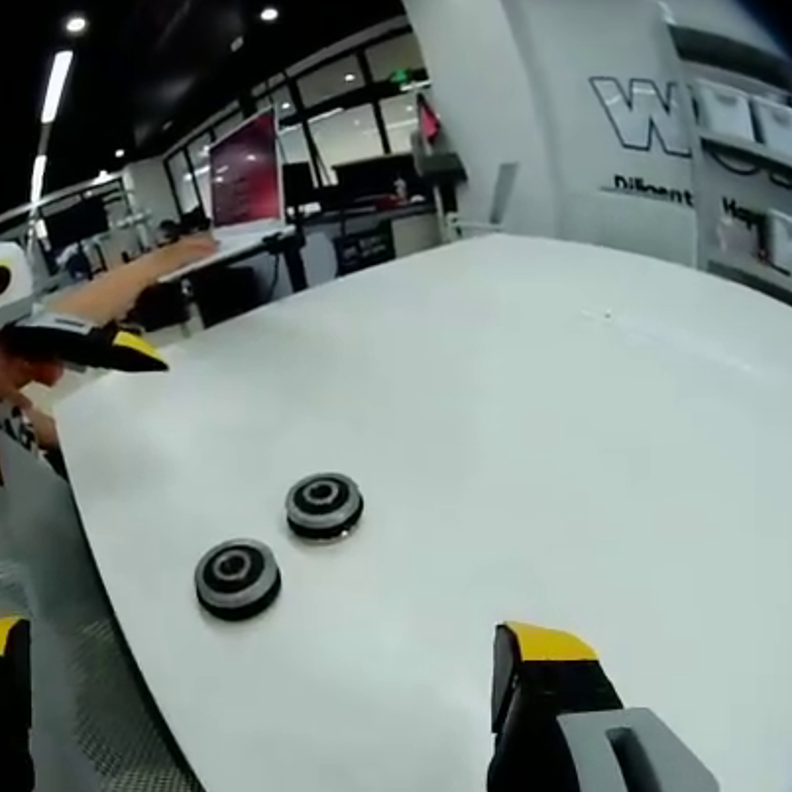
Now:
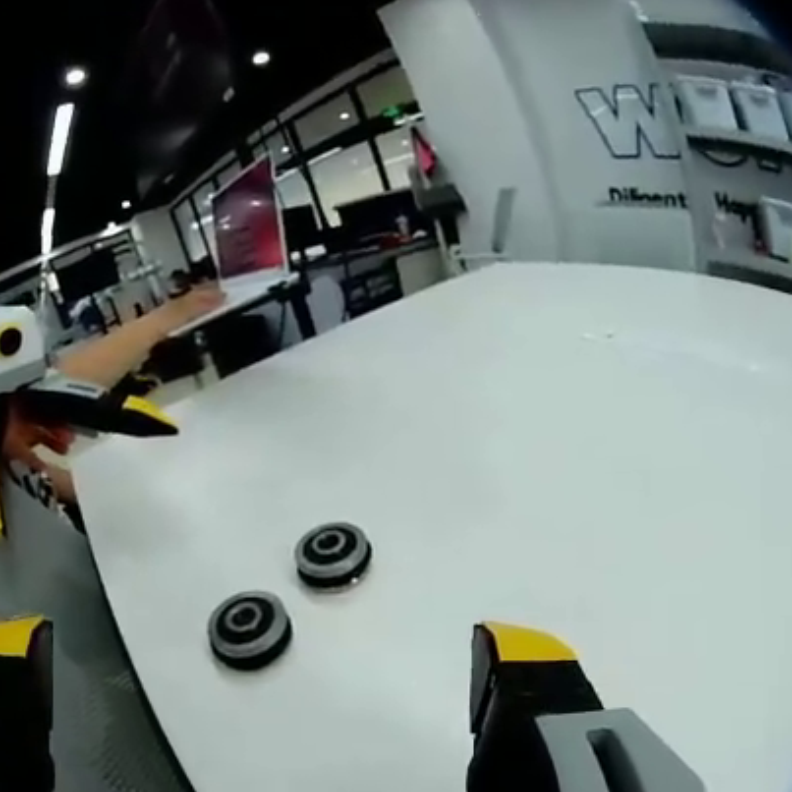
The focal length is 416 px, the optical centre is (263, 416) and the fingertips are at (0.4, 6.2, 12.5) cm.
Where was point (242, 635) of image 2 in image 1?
[230, 584]
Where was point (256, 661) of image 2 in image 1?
[244, 611]
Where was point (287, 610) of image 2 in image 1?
[277, 560]
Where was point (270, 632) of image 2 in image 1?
[258, 583]
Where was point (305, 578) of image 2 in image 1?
[295, 528]
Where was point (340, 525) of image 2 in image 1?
[334, 476]
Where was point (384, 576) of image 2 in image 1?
[375, 532]
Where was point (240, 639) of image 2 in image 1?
[228, 588]
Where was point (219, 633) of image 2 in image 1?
[205, 581]
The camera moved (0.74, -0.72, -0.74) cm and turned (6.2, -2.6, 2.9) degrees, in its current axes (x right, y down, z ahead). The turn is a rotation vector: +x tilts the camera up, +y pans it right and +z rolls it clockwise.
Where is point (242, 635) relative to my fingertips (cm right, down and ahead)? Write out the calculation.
Same point in image 1: (230, 584)
Lens distortion: noticeable, but triangulation still works here
Corrected for the turn = (230, 584) rotated by (-6.2, 2.6, -2.9) degrees = (258, 640)
Disparity in x = 258 − 242 = 16 px
Pixels from centre = 258 − 263 = -5 px
Depth = (focal length × move right − pixels from centre × move ahead) ÷ disparity = (416 × 0.74 − (-5) × (-0.74)) ÷ 16 = (307.84 − 3.7) ÷ 16 = 304.14 ÷ 16 = 19.0 cm
Right of the camera ≈ -1.1 cm
Down from the camera ≈ 11.1 cm
From the fingertips = (right, down, depth) − fingertips = (-1.1, 11.1, 19.0) − (0.4, 6.2, 12.5) = (-1.5, 4.9, 6.5) cm
If I closed now, would that point be between the fingertips? no
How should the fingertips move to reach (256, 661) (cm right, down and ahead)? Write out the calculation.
Same point in image 1: (244, 611)
Lens distortion: noticeable, but triangulation still works here
Corrected for the turn = (244, 611) rotated by (-6.2, 2.6, -2.9) degrees = (274, 669)
Disparity in x = 274 − 256 = 18 px
Pixels from centre = 274 − 263 = 11 px
Depth = (focal length × move right − pixels from centre × move ahead) ÷ disparity = (416 × 0.74 − 11 × (-0.74)) ÷ 18 = (307.84 − (-8.14)) ÷ 18 = 315.98 ÷ 18 = 17.6 cm
Right of the camera ≈ -0.3 cm
Down from the camera ≈ 11.8 cm
From the fingertips = (right, down, depth) − fingertips = (-0.3, 11.8, 17.6) − (0.4, 6.2, 12.5) = (-0.7, 5.6, 5.1) cm
If I closed now, would that point be between the fingertips? no
